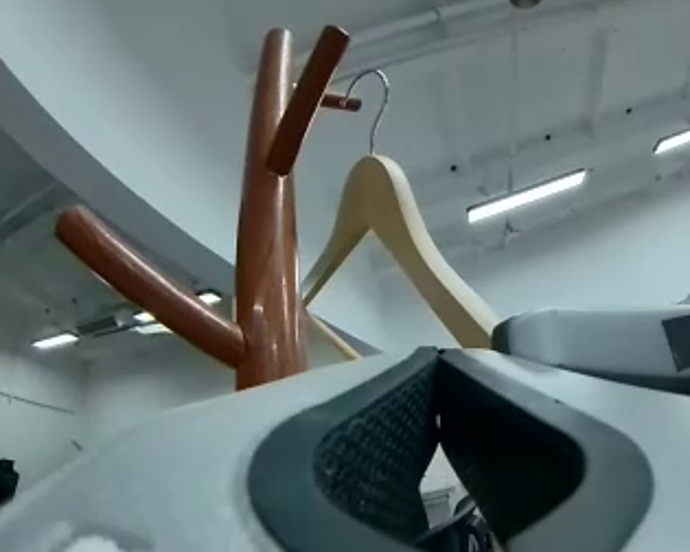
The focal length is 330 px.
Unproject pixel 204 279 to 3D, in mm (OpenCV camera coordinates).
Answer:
(-654, 31, 1576)

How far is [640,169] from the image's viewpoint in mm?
2816

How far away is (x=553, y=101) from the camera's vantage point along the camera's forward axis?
2.232 metres

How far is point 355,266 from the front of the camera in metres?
3.401

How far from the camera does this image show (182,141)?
1337mm

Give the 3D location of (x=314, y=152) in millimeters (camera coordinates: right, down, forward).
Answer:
(-283, -1008, 2636)

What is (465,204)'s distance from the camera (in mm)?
3081

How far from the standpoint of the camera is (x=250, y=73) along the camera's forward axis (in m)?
1.934

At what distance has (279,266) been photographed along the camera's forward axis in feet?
0.517

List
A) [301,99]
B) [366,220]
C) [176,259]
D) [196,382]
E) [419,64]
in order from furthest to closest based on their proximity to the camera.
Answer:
[196,382] → [419,64] → [176,259] → [366,220] → [301,99]

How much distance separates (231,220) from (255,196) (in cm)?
151.3

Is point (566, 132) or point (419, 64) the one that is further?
point (566, 132)

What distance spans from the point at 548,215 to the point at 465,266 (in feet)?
3.964

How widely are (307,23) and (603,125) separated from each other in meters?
3.045

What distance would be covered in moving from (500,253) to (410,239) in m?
3.925

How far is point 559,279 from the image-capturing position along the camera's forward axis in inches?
128.73

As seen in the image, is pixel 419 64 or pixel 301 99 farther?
pixel 419 64

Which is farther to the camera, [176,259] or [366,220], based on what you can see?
[176,259]

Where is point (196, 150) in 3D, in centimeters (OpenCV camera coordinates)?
(-69.7, -53.4, 141.7)

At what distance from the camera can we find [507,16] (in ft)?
5.205

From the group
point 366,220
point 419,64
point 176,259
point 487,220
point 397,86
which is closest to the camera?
point 366,220

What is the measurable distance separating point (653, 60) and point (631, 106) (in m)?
0.581

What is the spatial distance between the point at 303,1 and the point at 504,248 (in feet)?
10.899
